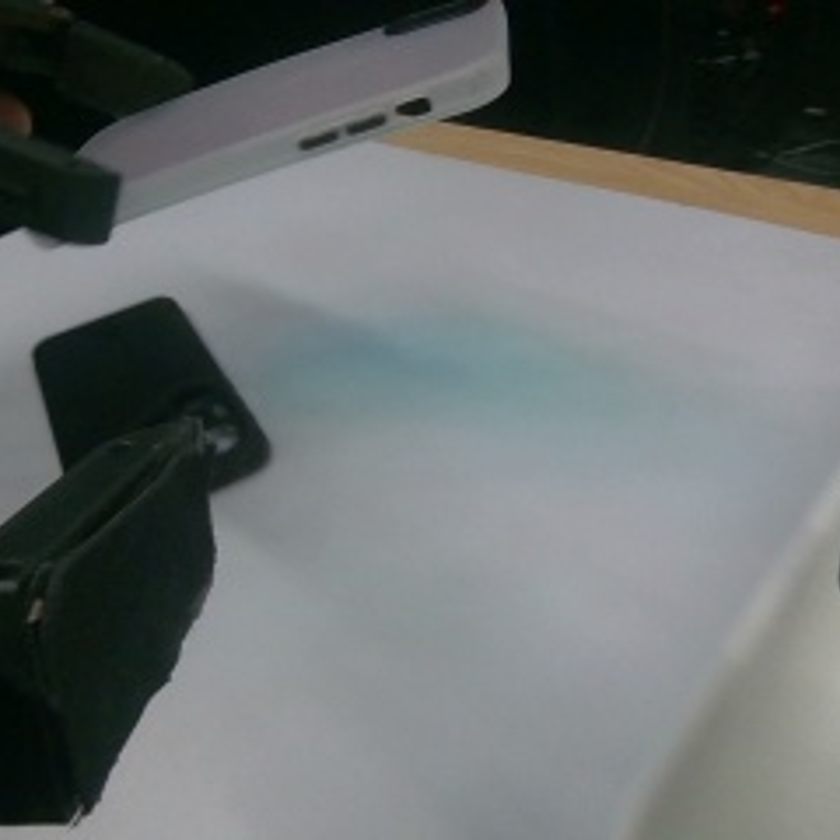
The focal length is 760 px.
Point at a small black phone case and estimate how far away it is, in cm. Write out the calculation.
Location: (138, 397)
Edge pixels: (56, 442), (227, 378)
Size in the image = √((227 - 56)² + (442 - 378)²) = 183 px
Actual size ≈ 7.6 cm
Distance from the camera = focal length · actual size / size in the image = 760 · 7.6 / 183 = 31.6 cm
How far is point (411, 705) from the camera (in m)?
0.219
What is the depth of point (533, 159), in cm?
56.1
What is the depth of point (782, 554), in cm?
24.0
